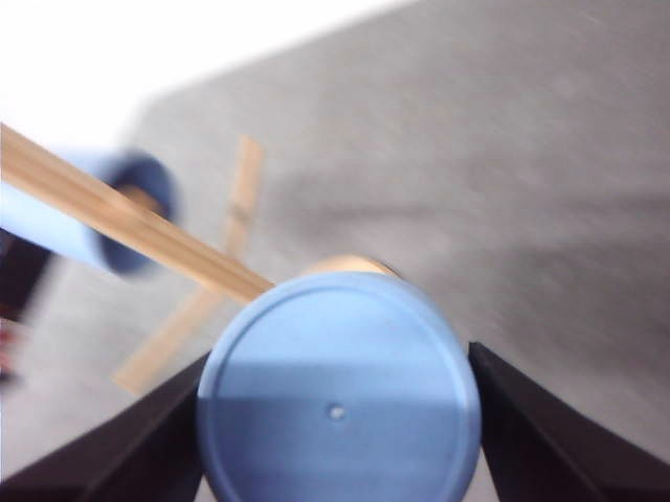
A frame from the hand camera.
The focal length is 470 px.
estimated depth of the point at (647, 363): 28.1 cm
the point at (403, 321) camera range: 9.0 cm
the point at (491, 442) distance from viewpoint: 10.6 cm
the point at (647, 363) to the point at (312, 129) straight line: 45.9 cm
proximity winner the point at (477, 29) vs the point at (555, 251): the point at (555, 251)
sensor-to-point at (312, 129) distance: 61.5 cm
